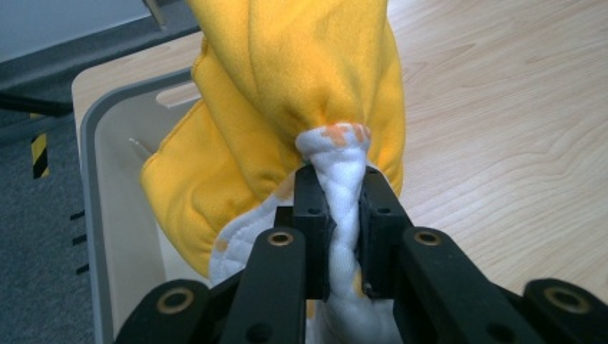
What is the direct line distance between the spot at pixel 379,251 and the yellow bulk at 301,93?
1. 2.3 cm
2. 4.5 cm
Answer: 2
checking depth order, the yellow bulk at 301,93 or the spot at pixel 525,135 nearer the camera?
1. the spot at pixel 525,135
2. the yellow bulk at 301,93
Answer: 2
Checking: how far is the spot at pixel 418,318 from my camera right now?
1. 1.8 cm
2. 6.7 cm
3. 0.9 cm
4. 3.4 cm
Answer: 2
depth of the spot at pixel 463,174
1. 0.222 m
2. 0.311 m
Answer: 2
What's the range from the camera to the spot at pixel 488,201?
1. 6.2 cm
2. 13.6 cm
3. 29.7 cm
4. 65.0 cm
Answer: 3
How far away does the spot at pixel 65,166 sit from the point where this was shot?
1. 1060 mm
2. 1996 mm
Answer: 1
